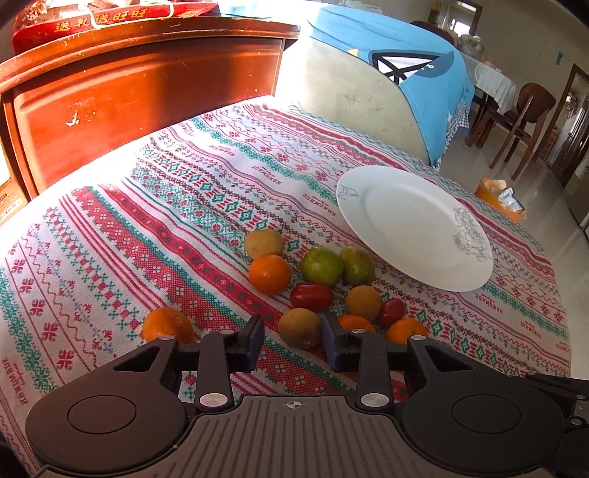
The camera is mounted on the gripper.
Point x=531, y=260 — depth? Tell me briefly.
Estimated at 31 cm.
I'd like the distance from the camera to point x=429, y=135. Tell me briefly.
That's 38 cm.
Estimate depth: point x=211, y=352. Tell me briefly.
It's 9 cm away.
what depth is point x=434, y=66 at
Tell me briefly.
That's 30 cm.
Camera-wise, point x=306, y=247 or point x=365, y=121, which is closer? Tell me briefly.
Point x=306, y=247 is closer.
Is point x=309, y=384 less than 9 cm away from where the picture was taken?
no
